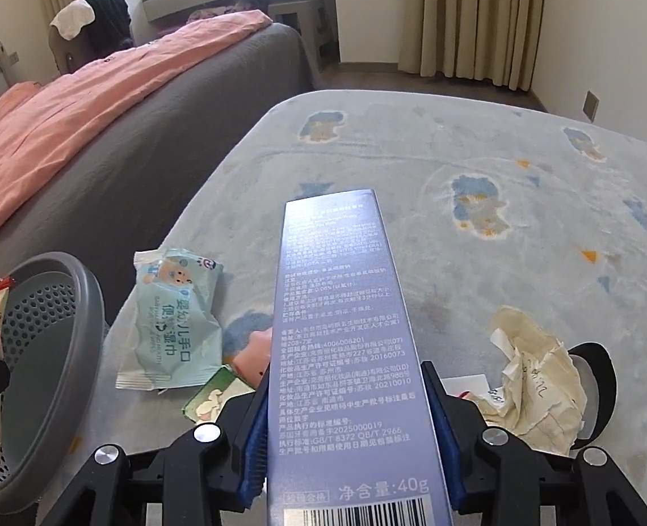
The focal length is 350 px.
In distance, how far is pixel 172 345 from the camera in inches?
7.81

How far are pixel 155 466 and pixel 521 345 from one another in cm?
15.6

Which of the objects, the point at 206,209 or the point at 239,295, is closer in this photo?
the point at 239,295

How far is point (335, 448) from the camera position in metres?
0.077

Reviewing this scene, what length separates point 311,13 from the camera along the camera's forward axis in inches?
65.54

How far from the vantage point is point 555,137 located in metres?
0.356

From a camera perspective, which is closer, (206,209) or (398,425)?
(398,425)

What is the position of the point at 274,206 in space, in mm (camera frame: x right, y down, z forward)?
(-43, -49, 303)

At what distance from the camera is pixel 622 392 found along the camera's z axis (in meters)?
0.150

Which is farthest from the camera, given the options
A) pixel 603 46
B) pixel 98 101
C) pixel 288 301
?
pixel 603 46

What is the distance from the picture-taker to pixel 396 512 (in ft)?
0.204

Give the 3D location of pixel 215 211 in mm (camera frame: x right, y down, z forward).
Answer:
(-100, -48, 310)

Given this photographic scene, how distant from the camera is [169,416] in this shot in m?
0.185

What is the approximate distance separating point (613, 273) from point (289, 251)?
25.9 cm

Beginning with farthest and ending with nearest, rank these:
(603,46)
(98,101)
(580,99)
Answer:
(580,99), (603,46), (98,101)

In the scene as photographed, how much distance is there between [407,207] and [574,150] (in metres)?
0.260

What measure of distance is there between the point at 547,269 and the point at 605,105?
1012 millimetres

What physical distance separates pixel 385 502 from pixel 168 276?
20.1 cm

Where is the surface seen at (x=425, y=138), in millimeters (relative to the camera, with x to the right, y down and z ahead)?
(112, -141, 361)

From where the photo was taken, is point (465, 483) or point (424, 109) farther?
point (424, 109)

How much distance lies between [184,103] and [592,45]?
126.5 centimetres

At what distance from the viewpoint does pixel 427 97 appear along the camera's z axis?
17.30 inches

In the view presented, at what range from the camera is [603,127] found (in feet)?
2.530
